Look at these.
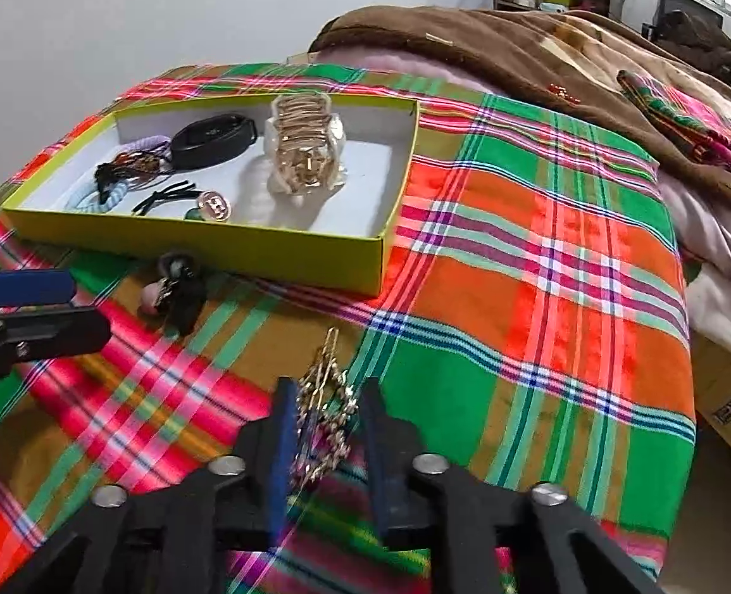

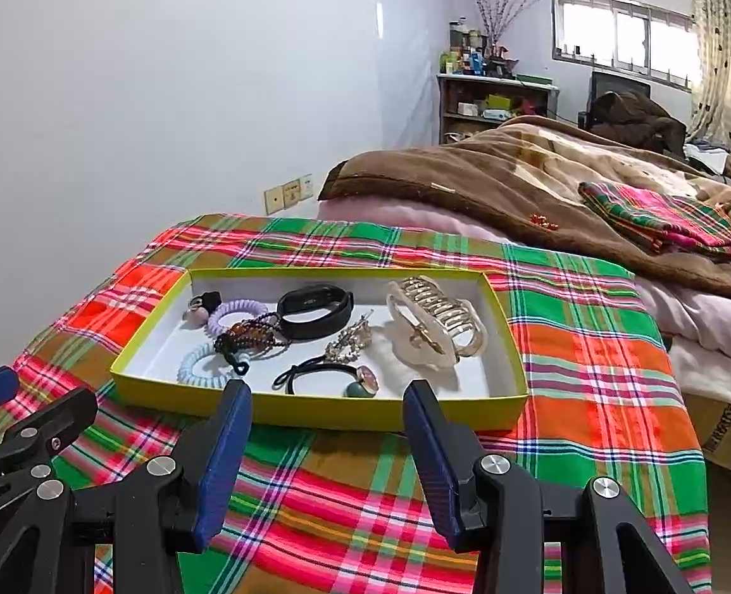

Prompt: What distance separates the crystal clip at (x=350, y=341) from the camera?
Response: Depth: 29.9 centimeters.

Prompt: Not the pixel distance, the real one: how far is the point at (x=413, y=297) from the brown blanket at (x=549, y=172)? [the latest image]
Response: Close to 75.1 centimeters.

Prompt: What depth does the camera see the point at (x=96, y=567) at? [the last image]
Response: Maybe 13.2 centimeters.

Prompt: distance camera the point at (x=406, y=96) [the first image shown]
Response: 31.4 centimeters, roughly.

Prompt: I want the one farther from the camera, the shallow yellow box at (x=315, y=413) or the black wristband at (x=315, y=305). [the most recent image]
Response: That's the black wristband.

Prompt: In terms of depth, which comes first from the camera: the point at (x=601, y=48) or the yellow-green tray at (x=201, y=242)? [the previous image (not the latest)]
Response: The nearer one is the yellow-green tray at (x=201, y=242).

